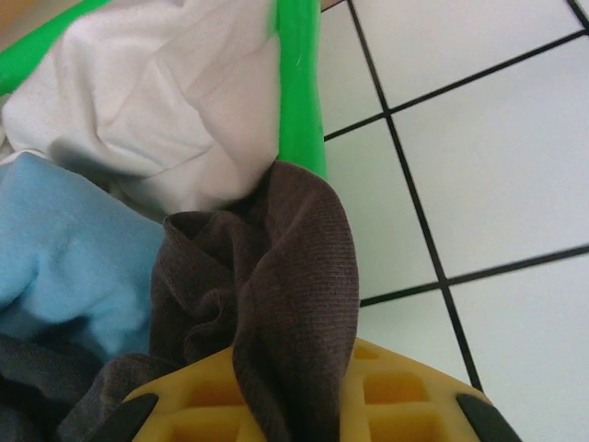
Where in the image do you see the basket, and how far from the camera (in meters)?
(299, 83), 0.143 meters

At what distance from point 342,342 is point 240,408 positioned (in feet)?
0.068

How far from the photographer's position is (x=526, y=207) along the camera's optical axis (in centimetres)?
16.3

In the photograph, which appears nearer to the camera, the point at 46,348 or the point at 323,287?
the point at 323,287

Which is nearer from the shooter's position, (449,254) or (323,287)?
(323,287)

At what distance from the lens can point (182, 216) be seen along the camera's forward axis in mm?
132

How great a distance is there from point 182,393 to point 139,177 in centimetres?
11.3

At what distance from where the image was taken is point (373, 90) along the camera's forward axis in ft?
0.705

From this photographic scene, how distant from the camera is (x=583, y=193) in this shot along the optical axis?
0.155m

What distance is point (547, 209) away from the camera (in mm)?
159

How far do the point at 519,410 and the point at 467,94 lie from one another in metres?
0.149

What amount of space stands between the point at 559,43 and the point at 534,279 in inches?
4.65

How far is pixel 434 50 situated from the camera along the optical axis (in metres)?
0.205

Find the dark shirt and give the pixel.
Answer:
(276, 276)

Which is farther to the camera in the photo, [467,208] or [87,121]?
[467,208]

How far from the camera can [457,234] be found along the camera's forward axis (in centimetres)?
17.3

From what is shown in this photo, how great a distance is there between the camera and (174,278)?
116 millimetres

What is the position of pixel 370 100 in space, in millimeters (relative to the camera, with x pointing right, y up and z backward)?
(46, 72, -214)

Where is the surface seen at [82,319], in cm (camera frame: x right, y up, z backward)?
(-7.8, -3.6, -13.4)
